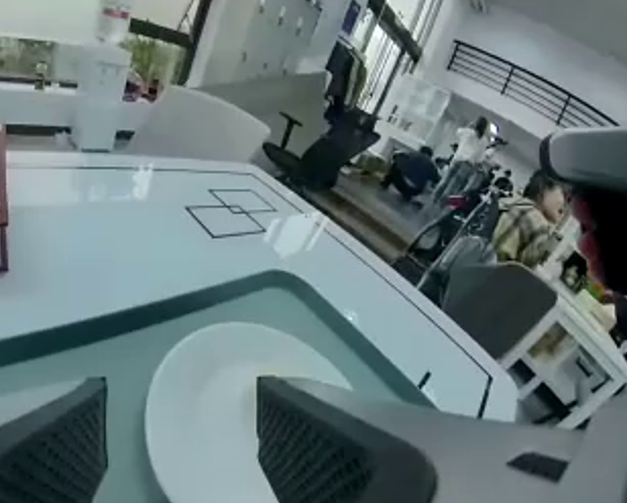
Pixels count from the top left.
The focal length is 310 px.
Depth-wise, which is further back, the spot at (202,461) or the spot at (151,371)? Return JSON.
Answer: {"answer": "spot at (151,371)"}
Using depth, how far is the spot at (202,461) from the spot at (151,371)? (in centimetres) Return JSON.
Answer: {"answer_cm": 6.3}
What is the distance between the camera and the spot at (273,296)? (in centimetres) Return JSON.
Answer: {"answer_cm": 30.5}
